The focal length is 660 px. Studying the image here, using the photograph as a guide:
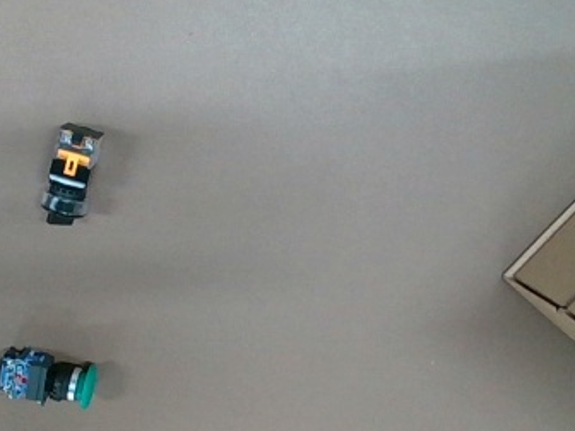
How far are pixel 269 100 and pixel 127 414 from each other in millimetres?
294

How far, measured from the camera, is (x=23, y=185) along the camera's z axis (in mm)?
508

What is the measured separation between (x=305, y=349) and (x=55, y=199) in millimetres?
243

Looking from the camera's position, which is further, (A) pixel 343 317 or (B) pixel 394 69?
(A) pixel 343 317

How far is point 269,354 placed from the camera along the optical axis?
22.16 inches

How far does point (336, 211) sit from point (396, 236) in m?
0.054

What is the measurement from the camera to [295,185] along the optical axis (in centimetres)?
53.6

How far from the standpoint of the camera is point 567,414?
0.609 m

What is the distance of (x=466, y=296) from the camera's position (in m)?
0.573

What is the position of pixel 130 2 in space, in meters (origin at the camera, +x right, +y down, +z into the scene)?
(-0.116, -0.156, 0.492)

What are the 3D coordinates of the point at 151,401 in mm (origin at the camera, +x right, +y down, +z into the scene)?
(-119, 162, 559)

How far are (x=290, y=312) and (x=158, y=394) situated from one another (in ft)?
0.445

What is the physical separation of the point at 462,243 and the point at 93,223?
30.1 centimetres

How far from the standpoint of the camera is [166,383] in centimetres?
55.7

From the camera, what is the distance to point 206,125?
0.517m

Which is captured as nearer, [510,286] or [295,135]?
[295,135]

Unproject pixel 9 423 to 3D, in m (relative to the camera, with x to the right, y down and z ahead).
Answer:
(-0.246, 0.184, 0.547)

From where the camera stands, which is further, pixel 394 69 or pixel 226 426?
pixel 226 426

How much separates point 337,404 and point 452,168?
8.70 inches

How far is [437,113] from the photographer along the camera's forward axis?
1.765ft

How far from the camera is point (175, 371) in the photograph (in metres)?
0.556
